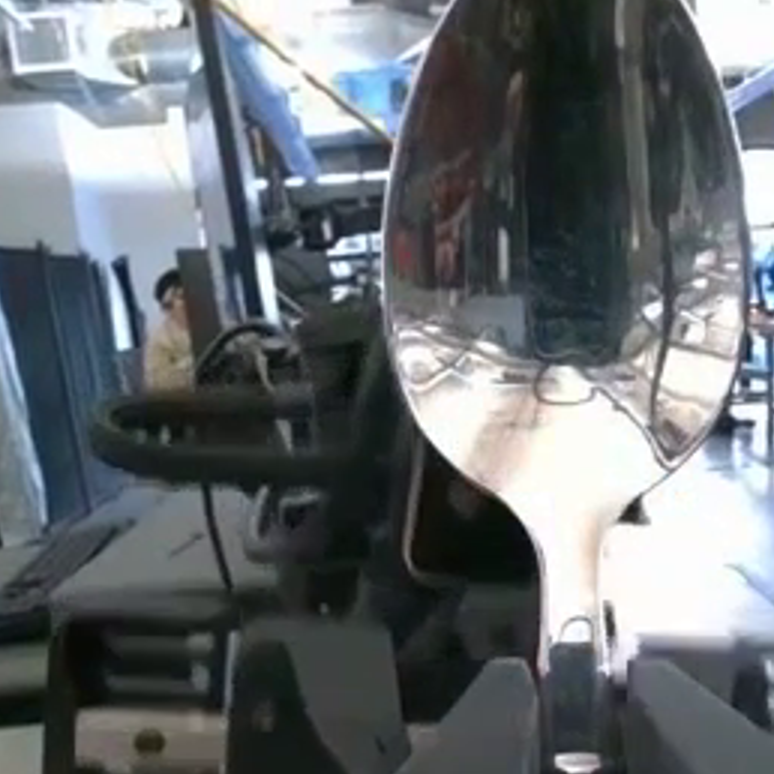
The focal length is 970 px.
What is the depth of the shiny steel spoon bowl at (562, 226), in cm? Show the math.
Physical size ≈ 3.9 cm
Opposite edges: (400, 379), (733, 379)
Size in the image = 733 − 400 = 333 px
Distance = focal length × physical size ÷ size in the image = 970 × 3.9 ÷ 333 = 11.4 cm
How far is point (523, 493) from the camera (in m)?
0.115
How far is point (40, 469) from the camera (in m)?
5.083
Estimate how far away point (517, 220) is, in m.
0.117
